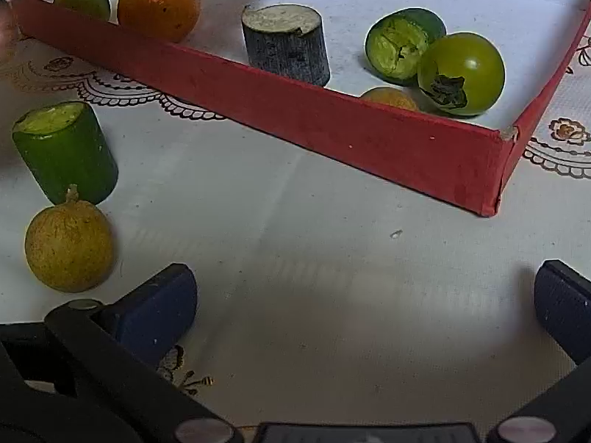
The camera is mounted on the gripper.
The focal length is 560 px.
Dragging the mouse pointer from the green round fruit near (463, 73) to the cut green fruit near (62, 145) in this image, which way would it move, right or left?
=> left
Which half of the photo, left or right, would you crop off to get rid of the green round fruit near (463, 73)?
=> right
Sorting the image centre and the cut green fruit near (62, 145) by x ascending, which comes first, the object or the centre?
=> the object
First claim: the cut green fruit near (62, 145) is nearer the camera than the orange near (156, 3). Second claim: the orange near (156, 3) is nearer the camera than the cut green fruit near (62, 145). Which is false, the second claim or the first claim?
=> the second claim
